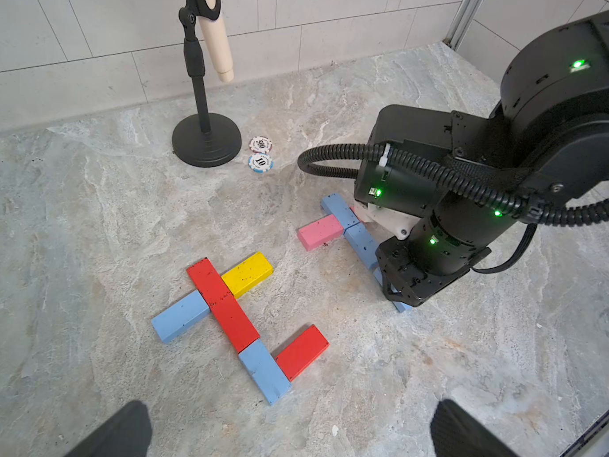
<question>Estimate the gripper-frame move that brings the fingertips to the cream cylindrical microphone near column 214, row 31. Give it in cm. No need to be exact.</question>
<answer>Left: 10 centimeters, then up: 14 centimeters, then forward: 41 centimeters</answer>
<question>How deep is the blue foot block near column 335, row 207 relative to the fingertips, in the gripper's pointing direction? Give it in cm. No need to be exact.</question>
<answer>~36 centimeters</answer>
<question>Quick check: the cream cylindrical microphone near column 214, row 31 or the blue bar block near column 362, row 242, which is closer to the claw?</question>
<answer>The blue bar block</answer>
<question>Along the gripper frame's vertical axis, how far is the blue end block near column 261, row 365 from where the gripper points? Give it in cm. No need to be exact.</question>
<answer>Down: 17 centimeters</answer>
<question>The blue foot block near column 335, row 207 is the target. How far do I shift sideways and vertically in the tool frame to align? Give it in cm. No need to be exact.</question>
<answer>Right: 6 centimeters, then down: 7 centimeters</answer>
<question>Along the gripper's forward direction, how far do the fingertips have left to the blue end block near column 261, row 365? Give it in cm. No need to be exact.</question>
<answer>~17 centimeters</answer>
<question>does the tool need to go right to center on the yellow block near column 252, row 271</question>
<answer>No</answer>
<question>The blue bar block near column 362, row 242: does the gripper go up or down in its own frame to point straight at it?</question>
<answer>Down</answer>
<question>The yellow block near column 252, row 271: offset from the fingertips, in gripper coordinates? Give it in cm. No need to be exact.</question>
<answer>Left: 5 centimeters, then down: 12 centimeters, then forward: 26 centimeters</answer>
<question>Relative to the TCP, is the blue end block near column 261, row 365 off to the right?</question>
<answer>No</answer>
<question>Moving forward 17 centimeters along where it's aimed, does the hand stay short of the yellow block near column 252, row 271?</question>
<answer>Yes</answer>
